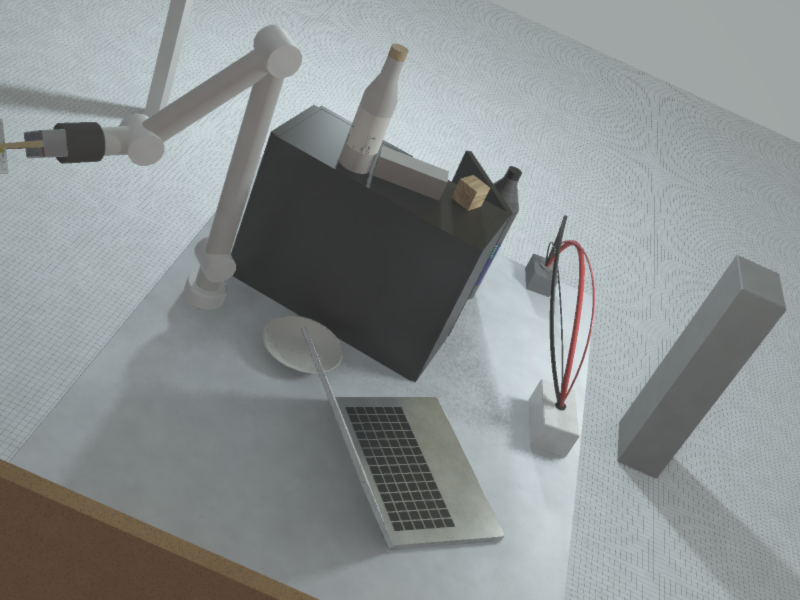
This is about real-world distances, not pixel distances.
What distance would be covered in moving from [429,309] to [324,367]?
21.7 centimetres

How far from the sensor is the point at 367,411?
1723 millimetres

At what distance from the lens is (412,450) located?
168.9 cm

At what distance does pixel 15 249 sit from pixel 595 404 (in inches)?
73.20

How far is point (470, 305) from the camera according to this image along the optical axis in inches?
83.46

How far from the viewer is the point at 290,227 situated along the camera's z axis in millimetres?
1797

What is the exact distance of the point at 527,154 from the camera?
4549 millimetres

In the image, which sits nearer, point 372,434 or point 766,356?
point 372,434

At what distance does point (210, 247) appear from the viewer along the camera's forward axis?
1731 millimetres

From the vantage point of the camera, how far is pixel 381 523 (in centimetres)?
145.4

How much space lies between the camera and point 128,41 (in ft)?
13.119

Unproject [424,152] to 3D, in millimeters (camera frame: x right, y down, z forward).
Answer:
(105, -630, 4187)

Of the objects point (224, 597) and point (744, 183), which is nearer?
point (224, 597)

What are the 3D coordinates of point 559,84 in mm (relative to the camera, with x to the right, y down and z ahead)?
(880, -1189, 5409)

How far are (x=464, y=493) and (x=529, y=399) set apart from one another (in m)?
0.335

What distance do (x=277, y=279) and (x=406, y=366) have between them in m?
0.296

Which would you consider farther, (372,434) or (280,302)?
(280,302)
